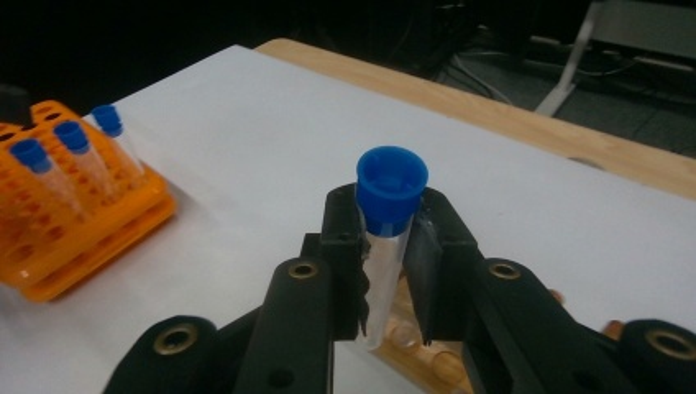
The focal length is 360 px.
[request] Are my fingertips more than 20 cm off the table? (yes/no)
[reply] no
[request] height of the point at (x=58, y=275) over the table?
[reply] 2.6 cm
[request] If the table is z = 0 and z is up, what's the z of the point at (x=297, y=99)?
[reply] 0.0 cm
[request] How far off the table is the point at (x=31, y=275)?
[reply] 4.5 cm
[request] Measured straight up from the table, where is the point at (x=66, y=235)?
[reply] 4.8 cm
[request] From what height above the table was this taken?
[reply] 24.7 cm
